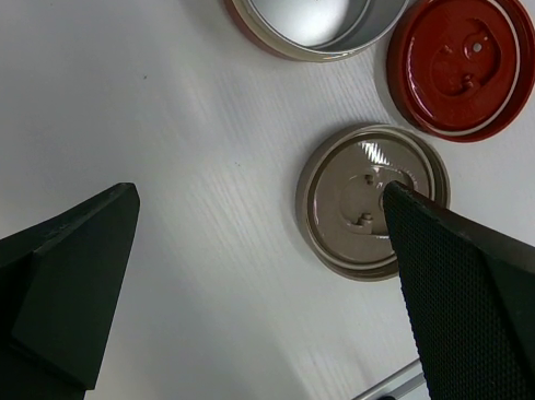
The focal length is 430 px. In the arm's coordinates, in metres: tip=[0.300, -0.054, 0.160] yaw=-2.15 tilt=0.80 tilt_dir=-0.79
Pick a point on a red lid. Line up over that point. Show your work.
Red lid: pixel (463, 47)
Spot straight below the gripper: (214, 149)
Offset right in the image ≈ 0.187 m
Offset up in the image ≈ 0.071 m
Image right, in the arm's axes = (cos(yaw), sin(yaw)) = (cos(-2.15), sin(-2.15)) = (-0.547, -0.837)
Image up, in the arm's axes = (-sin(yaw), cos(yaw)) = (0.837, -0.547)
Move = offset right * image right + offset up * image up = 0.187 * (-0.547, -0.837) + 0.071 * (0.837, -0.547) = (-0.043, -0.195) m
New position = tip + move = (0.300, -0.054) + (-0.043, -0.195) = (0.257, -0.249) m
Distance to move = sqrt((-0.043)^2 + (-0.195)^2) = 0.200 m
Lined up before the move (within 0.02 m)? 0.200 >= 0.02, so no
